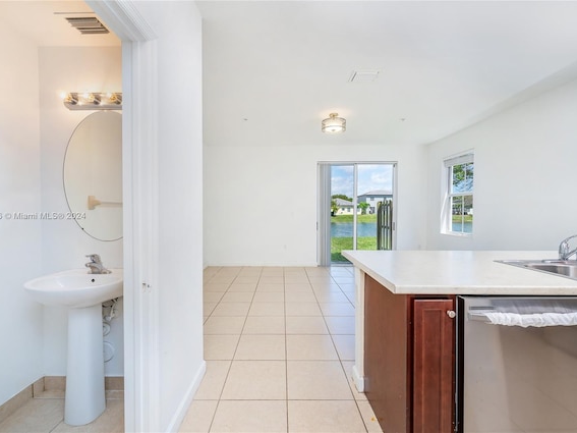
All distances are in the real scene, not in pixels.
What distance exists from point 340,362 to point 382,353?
0.81 meters

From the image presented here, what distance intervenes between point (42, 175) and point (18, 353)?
1.09 meters

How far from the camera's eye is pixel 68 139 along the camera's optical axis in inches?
62.3

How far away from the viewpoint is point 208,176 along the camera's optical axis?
17.4ft

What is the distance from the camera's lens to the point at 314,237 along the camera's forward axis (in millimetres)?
5345

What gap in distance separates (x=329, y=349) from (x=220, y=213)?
3.81m

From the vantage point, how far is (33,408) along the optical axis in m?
1.49

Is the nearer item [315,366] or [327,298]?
[315,366]

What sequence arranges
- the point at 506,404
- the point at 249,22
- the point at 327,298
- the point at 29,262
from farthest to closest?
the point at 327,298, the point at 249,22, the point at 29,262, the point at 506,404

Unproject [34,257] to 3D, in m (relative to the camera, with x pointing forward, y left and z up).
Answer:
(1.54, 1.60, -0.26)

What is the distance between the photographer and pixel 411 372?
1028 millimetres

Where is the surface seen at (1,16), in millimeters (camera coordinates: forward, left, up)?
(1355, 1594, 1106)

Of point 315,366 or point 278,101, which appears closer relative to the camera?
point 315,366

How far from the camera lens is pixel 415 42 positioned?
2083 millimetres

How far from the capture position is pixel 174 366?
53.6 inches

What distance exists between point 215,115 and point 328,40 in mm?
2123

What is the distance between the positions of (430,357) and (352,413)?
31.7 inches

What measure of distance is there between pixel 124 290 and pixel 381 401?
55.2 inches

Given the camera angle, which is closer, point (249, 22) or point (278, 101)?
point (249, 22)

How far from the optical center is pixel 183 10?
4.75ft

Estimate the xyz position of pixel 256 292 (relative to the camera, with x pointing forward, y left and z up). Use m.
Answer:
(3.69, 0.47, -1.11)

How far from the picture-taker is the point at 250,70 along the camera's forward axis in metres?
2.44

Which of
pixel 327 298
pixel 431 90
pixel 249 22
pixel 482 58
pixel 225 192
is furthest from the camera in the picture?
pixel 225 192
